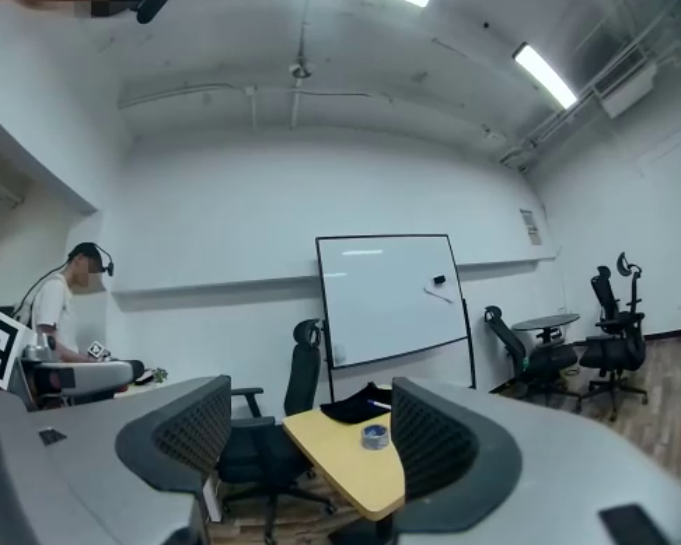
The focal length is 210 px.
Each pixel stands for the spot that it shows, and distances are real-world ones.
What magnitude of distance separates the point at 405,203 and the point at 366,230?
52.2 cm

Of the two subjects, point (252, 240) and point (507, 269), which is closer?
point (252, 240)

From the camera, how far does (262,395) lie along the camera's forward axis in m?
1.32

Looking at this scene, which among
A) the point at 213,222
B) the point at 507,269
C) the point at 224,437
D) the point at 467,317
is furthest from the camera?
the point at 507,269

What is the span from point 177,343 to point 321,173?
5.882ft

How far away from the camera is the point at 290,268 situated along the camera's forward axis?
144.9 cm

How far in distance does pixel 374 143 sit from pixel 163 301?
240.4 cm

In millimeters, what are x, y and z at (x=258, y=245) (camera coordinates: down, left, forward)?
(-191, 581, 1421)

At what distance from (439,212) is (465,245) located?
1.384 ft

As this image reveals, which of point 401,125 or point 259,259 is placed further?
point 401,125

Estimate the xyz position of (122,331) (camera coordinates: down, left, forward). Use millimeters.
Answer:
(467, 1663, 1099)

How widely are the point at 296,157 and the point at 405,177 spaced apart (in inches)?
41.91

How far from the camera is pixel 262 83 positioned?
50.78 inches

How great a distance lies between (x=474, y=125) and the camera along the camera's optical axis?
1.92 meters

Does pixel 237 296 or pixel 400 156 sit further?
pixel 400 156

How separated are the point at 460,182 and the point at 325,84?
1751mm

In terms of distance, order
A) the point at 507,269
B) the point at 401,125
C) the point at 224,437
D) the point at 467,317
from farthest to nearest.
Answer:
the point at 507,269 → the point at 401,125 → the point at 467,317 → the point at 224,437

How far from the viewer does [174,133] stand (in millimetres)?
1408

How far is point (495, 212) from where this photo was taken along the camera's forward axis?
2.26 metres

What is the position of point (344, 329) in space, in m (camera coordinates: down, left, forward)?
(0.362, -0.025, 1.308)

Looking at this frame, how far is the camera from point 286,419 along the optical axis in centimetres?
75.1

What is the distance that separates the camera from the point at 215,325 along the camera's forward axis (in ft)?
4.38

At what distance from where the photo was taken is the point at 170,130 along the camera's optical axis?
138.1cm
